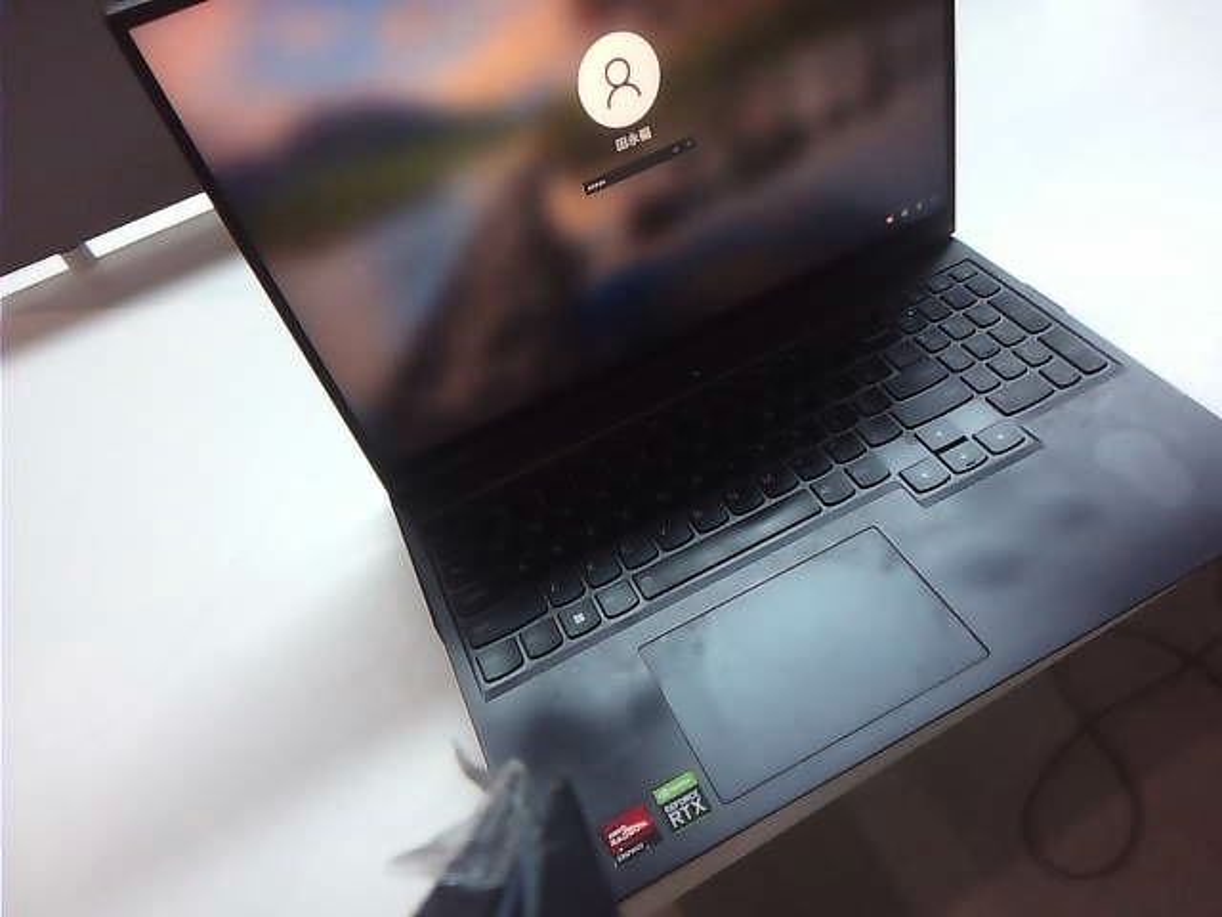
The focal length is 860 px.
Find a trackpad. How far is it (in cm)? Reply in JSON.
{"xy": [795, 663], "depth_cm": 35.1}
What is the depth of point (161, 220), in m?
0.788
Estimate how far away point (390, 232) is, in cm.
38.3
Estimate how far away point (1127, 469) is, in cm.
38.2
